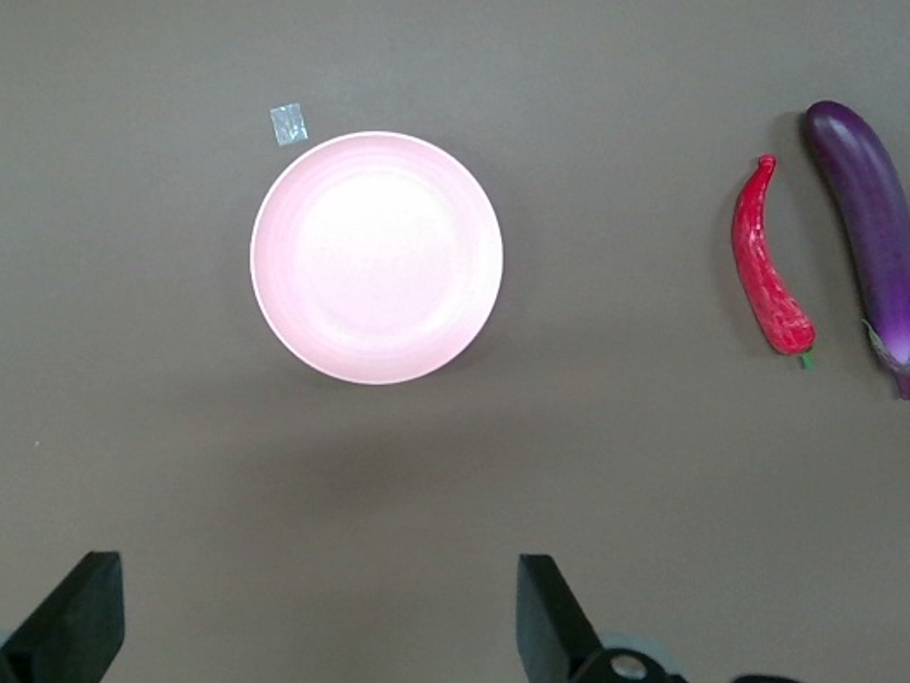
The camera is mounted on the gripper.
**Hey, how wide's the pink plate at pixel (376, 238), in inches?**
Somewhere near 7.7 inches.

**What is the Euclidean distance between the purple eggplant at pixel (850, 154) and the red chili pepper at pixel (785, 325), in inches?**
The distance is about 5.3 inches.

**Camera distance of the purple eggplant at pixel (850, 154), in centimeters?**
49.6 centimeters.

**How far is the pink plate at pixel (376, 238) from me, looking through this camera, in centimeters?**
54.0 centimeters from the camera.

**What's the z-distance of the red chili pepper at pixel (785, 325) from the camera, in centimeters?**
The depth is 52.7 centimeters.

